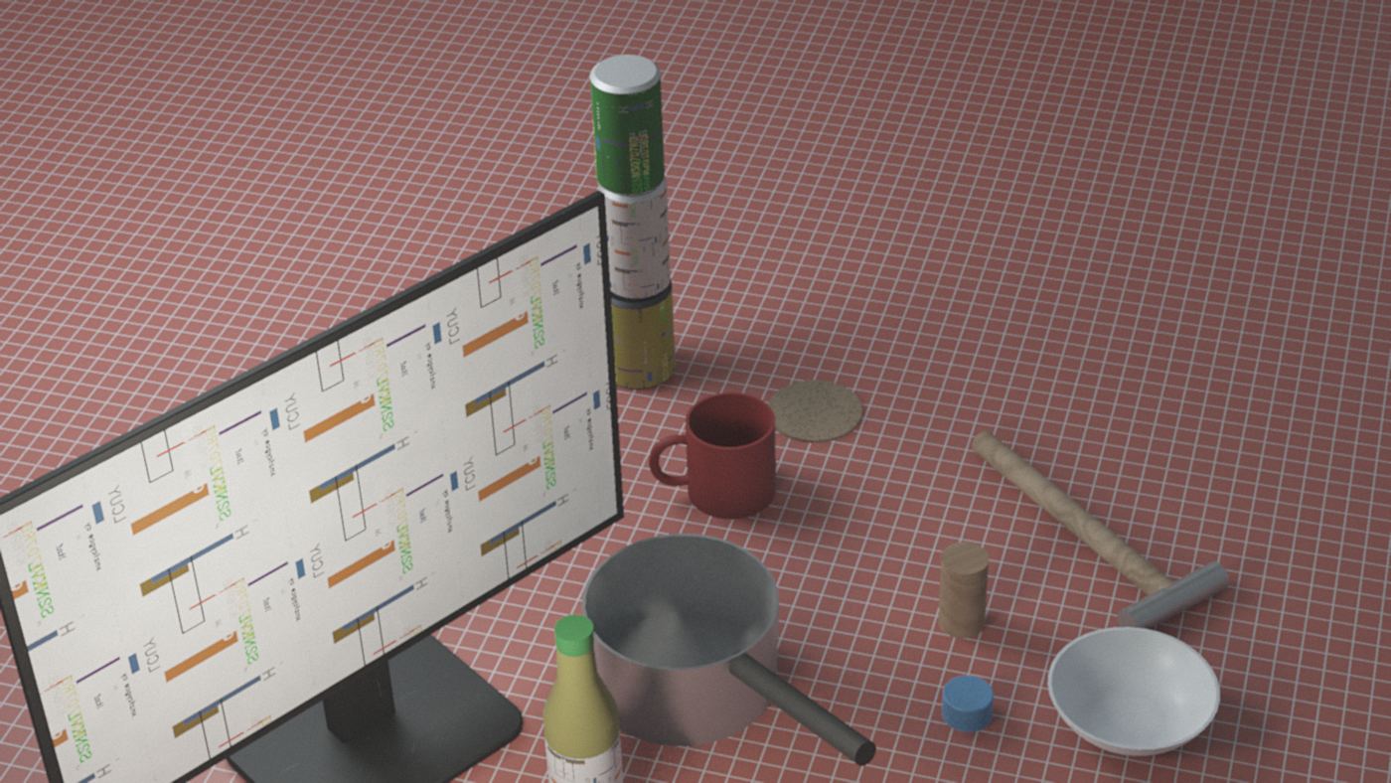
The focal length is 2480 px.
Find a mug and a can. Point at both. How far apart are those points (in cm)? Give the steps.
Mug: at (725, 455), depth ≈ 230.7 cm
Can: at (628, 124), depth ≈ 231.8 cm
Gap across the image ≈ 32.2 cm
Depth gap = 231.8 - 230.7 = 1.1 cm
Total distance = √(gap across the image² + depth gap²) = √(32.2² + 1.1²) = 32.2 cm
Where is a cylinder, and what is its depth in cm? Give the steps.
Position in the image: (963, 589)
Opposite edges: (961, 637), (965, 543)
Span in pixels = √((965 - 961)² + (637 - 543)²) = 94 px
True span ≈ 8.8 cm
Depth = focal length · true span / span in pixels = 2480 · 8.8 / 94 = 232.2 cm
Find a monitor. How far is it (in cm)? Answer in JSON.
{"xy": [324, 535], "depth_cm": 197.5}
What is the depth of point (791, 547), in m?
2.325
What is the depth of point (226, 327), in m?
2.614
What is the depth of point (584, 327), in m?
2.075
